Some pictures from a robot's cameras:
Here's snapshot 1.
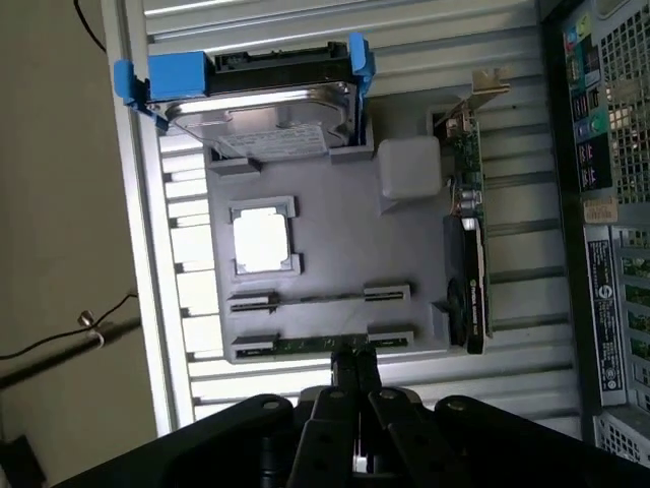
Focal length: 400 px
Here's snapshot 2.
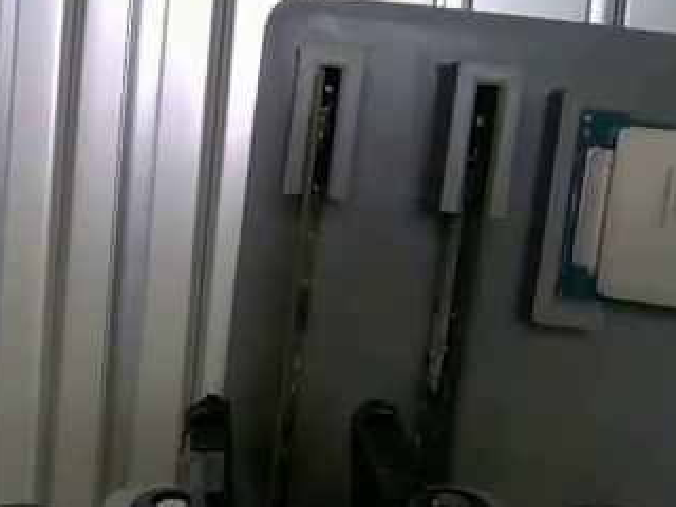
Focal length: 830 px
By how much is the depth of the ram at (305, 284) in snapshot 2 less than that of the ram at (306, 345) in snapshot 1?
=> 0.112 m.
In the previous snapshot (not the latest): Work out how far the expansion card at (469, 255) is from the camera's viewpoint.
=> About 0.250 m.
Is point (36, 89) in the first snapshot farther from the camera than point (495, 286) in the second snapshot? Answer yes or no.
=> Yes.
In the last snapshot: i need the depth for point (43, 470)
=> About 0.229 m.
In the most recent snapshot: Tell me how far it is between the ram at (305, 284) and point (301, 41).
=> About 0.061 m.
